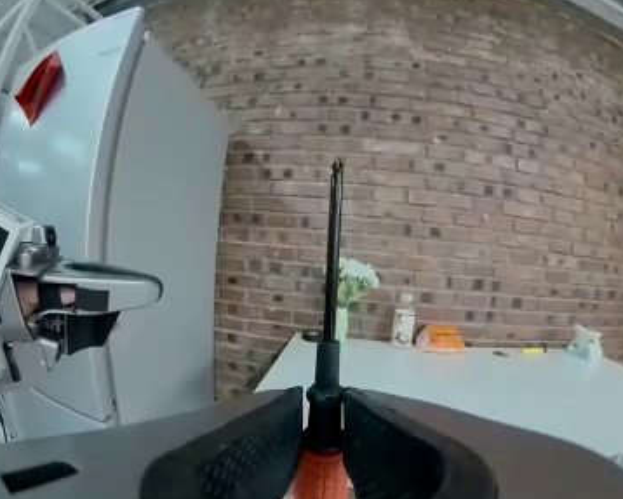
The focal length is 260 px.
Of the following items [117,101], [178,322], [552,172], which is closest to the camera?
[117,101]

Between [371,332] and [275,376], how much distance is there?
1.455ft

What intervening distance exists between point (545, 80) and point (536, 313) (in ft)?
3.272

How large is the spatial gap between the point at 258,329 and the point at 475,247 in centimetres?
87.0

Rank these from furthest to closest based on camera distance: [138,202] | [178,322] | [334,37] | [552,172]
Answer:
[334,37] > [552,172] > [178,322] > [138,202]

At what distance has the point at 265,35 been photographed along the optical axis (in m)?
0.973

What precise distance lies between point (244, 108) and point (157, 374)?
3.226 ft

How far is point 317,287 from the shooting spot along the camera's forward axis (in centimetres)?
94.2

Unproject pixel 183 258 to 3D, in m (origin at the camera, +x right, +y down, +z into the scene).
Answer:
(-0.372, 0.023, 0.727)

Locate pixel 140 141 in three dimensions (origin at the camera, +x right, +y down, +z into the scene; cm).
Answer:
(-37.1, -23.5, 49.8)

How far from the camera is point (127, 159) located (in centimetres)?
47.1

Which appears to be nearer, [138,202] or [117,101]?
[117,101]

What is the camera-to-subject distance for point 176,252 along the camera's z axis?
2.263 ft

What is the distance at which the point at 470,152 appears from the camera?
0.851 meters

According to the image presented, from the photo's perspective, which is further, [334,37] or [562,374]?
[334,37]

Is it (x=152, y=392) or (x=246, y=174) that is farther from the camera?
(x=246, y=174)

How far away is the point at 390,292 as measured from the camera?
901 mm

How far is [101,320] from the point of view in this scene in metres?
0.218

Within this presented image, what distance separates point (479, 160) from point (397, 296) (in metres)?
0.594

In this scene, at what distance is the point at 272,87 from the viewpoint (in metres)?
0.967

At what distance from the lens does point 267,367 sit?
96.9 cm

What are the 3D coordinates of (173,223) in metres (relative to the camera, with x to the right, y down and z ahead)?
(-0.369, -0.072, 0.662)

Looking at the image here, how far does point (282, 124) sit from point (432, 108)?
571 mm
